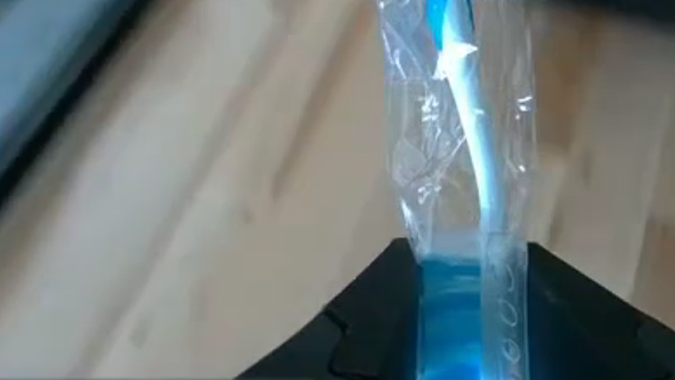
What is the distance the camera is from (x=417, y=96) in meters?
0.10

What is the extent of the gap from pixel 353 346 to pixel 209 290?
0.750 ft

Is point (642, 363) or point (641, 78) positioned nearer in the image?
point (642, 363)

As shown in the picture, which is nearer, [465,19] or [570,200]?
[465,19]

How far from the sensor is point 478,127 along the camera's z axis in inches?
3.69

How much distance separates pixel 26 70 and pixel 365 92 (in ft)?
5.18

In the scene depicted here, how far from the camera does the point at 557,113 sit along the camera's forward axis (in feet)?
0.95

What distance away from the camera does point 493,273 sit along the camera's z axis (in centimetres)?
9.0

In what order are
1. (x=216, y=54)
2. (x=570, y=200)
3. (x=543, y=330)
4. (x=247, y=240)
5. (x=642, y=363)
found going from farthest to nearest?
(x=216, y=54) → (x=247, y=240) → (x=570, y=200) → (x=543, y=330) → (x=642, y=363)

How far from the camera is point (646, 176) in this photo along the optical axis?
26.4 centimetres

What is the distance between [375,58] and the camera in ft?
1.08

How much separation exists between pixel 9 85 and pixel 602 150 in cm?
168.8

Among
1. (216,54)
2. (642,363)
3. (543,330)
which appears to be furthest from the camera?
(216,54)

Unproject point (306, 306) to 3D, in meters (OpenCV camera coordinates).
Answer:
(-0.014, 0.055, 0.271)

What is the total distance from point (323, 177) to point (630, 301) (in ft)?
0.53

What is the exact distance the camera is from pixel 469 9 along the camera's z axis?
9.5 cm

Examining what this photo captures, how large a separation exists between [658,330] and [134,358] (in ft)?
0.84

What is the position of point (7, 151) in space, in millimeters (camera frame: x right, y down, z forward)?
(-176, -21, 328)

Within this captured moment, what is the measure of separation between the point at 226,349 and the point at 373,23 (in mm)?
203

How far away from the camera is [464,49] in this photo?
0.09 metres

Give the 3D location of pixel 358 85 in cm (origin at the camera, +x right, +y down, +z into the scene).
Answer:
(1.3, -6.0, 32.3)

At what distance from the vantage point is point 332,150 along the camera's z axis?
0.31m
